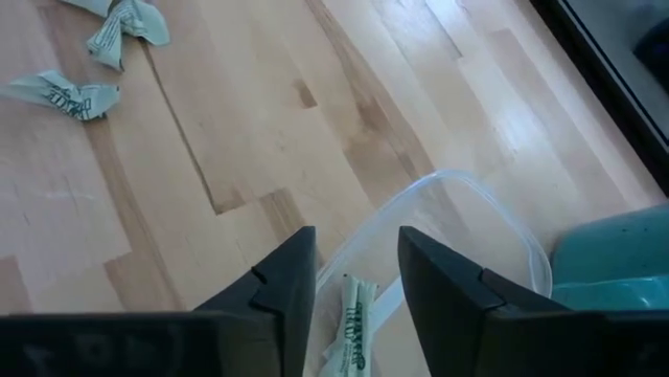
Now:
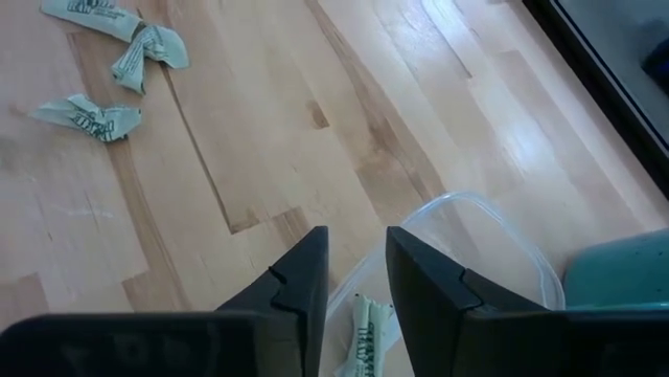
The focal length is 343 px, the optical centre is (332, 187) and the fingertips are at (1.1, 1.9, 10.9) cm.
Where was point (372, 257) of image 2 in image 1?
[360, 235]
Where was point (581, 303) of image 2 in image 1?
[569, 280]
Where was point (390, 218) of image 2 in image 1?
[378, 198]
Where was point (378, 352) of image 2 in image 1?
[366, 331]
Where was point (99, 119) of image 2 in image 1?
[75, 97]
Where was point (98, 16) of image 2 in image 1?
out of view
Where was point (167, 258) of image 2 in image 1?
[150, 239]
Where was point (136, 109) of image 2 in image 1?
[114, 86]
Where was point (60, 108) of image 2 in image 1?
[32, 84]
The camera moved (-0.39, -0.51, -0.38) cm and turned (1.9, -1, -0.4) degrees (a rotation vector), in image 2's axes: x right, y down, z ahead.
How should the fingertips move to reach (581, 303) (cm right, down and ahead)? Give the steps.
Same point in image 1: (569, 280)
Lens distortion: small
Corrected for the turn = (569, 280) rotated by (-1.9, 1, 0.4) degrees = (580, 295)
Parallax in y = 295 - 303 = -8 px, too small to triangulate
Depth by eye ≈ 21.4 cm
Right of the camera ≈ 15.8 cm
Down from the camera ≈ 7.3 cm
From the fingertips = (right, down, depth) - fingertips = (15.8, 7.3, 21.4) - (1.1, 1.9, 10.9) = (14.7, 5.4, 10.5) cm
Between the fingers? no
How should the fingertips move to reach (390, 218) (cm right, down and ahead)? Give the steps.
Same point in image 1: (378, 198)
Lens distortion: small
Corrected for the turn = (378, 198) rotated by (-1.9, 1, 0.4) degrees = (384, 210)
Parallax in y = 210 - 218 = -8 px, too small to triangulate
Depth by eye ≈ 22.1 cm
Right of the camera = (x - centre x) · depth / focal length = (390 - 332) · 22.1 / 343 = 3.7 cm
Down from the camera = (y - centre y) · depth / focal length = (218 - 187) · 22.1 / 343 = 2.0 cm
From the fingertips = (right, down, depth) - fingertips = (3.7, 2.0, 22.1) - (1.1, 1.9, 10.9) = (2.6, 0.1, 11.2) cm
Between the fingers? no
